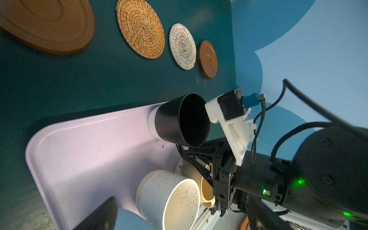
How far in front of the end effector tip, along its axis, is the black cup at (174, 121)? 12.6 cm.
